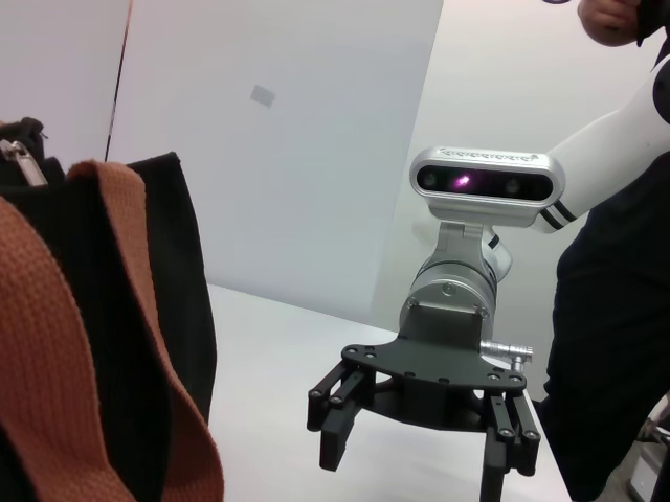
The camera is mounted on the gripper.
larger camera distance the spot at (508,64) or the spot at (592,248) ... The spot at (508,64)
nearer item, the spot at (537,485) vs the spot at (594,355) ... The spot at (537,485)
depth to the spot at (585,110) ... 155.7 centimeters
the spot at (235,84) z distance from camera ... 83.0 centimeters
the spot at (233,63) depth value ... 82.6 centimeters
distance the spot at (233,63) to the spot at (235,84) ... 2.6 centimeters
